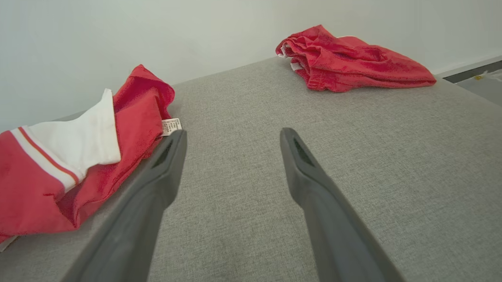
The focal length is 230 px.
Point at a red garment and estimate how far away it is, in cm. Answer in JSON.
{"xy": [340, 64], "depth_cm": 27.6}
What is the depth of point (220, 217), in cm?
18.8
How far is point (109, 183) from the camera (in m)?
0.21
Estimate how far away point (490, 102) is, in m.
0.24
